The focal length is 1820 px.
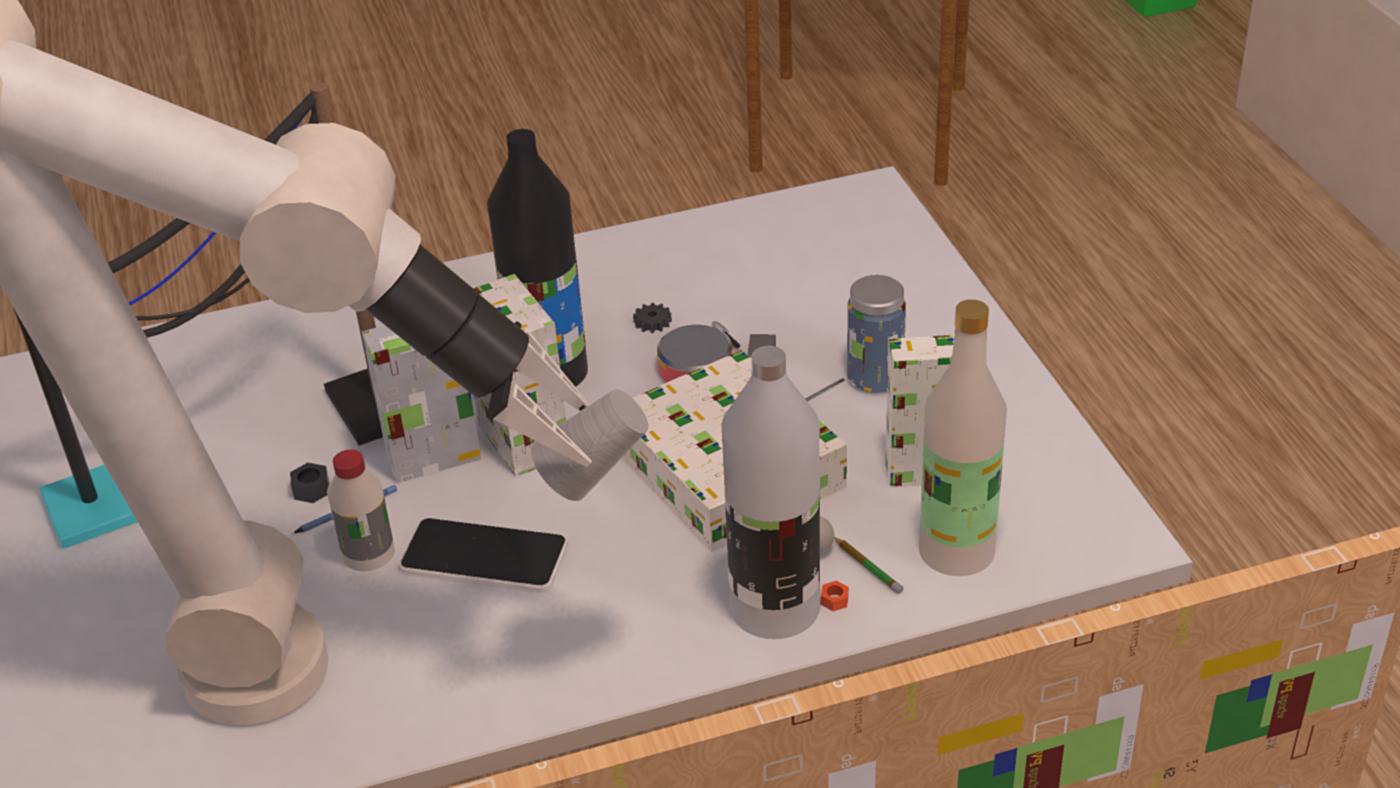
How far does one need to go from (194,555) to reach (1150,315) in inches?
85.10

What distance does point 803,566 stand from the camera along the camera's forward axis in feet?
5.563

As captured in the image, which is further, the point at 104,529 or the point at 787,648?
the point at 104,529

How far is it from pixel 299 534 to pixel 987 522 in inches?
27.73

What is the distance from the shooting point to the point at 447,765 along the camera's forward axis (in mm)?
1648

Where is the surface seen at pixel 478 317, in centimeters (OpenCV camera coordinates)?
(-17.9, -6.2, 146.9)

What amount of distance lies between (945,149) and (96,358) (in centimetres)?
242.2

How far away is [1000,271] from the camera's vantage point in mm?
3445

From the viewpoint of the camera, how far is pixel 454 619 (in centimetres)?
178.4

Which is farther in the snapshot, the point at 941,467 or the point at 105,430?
the point at 941,467

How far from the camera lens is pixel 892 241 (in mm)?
2246

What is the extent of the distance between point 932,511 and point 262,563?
24.92 inches

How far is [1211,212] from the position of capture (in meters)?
3.565

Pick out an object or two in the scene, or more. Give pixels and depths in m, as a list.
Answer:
- nut [309,482]: 1.948 m
- bottle [963,454]: 1.697 m

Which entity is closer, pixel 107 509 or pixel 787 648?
pixel 787 648

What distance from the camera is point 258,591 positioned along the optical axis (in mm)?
1636

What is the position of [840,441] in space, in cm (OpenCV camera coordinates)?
(14.4, 4.9, 187.1)

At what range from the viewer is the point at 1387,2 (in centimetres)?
331.7
